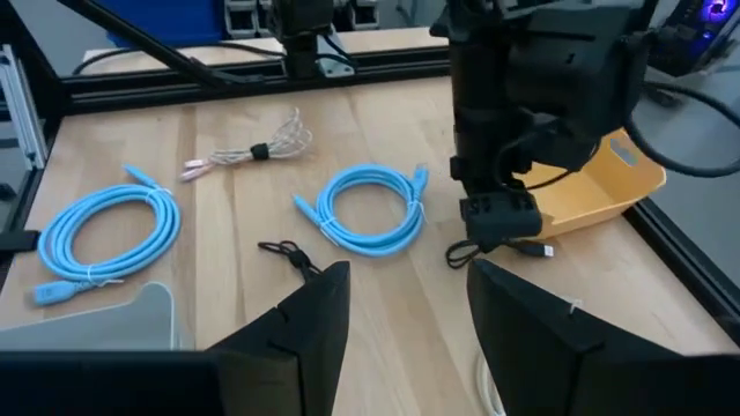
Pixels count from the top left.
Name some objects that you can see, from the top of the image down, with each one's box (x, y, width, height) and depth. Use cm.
- white cable bundle: [180, 109, 132, 72]; 53.6 cm
- yellow plastic bin: [521, 129, 145, 109]; 47.1 cm
- coiled blue cable: [294, 164, 135, 94]; 43.0 cm
- coiled blue cable: [35, 165, 145, 141]; 39.4 cm
- short black cable: [258, 240, 63, 43]; 40.7 cm

